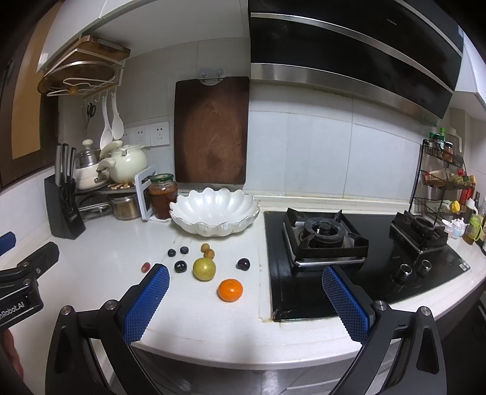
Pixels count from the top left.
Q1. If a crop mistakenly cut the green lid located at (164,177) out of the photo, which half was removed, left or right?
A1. Left.

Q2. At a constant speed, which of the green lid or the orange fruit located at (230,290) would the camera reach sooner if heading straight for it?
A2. The orange fruit.

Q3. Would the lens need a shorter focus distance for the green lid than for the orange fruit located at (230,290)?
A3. No.

